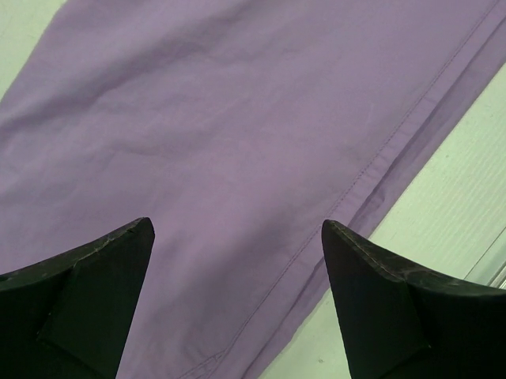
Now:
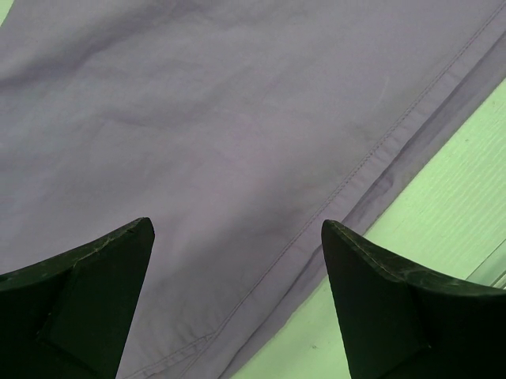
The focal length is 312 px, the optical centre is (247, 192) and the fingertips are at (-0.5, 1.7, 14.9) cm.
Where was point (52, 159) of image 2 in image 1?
[66, 188]
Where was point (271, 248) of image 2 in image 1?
[275, 265]
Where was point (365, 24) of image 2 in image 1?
[350, 57]
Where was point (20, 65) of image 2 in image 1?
[39, 104]
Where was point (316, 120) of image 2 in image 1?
[310, 144]
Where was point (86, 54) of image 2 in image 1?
[99, 92]
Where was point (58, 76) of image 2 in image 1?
[73, 113]
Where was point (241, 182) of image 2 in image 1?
[244, 204]
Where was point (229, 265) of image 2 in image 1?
[235, 284]
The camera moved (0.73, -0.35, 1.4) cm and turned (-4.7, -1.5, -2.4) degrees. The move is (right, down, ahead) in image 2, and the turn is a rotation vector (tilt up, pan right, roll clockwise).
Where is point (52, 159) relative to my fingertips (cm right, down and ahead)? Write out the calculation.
Same point in image 1: (66, 188)
Lens distortion: small
Corrected for the turn = (66, 188) rotated by (4.7, 1.5, 2.4) degrees = (77, 155)
Disparity in x = 77 − 52 = 25 px
Pixels from centre = 77 − 247 = -170 px
Depth = (focal length × move right − pixels from centre × move ahead) / disparity = (312 × 0.73 − (-170) × 1.4) / 25 = (227.76 − (-238)) / 25 = 465.76 / 25 = 18.6 cm
Right of the camera ≈ -11.8 cm
Down from the camera ≈ -2.0 cm
From the fingertips = (right, down, depth) − fingertips = (-11.8, -2.0, 18.6) − (-0.5, 1.7, 14.9) = (-11.3, -3.7, 3.7) cm
Between the fingers? no
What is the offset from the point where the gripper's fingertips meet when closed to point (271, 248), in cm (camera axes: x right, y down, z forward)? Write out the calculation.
Same point in image 1: (275, 265)
Lens distortion: small
Corrected for the turn = (275, 265) rotated by (4.7, 1.5, 2.4) degrees = (280, 240)
Disparity in x = 280 − 271 = 9 px, too small to triangulate
Depth by eye ≈ 20.1 cm
Right of the camera = (x − centre x) × depth / focal length = (271 − 247) × 20.1 / 312 = 1.5 cm
Down from the camera = (y − centre y) × depth / focal length = (248 − 192) × 20.1 / 312 = 3.6 cm
From the fingertips = (right, down, depth) − fingertips = (1.5, 3.6, 20.1) − (-0.5, 1.7, 14.9) = (2.0, 1.9, 5.2) cm
Between the fingers? no
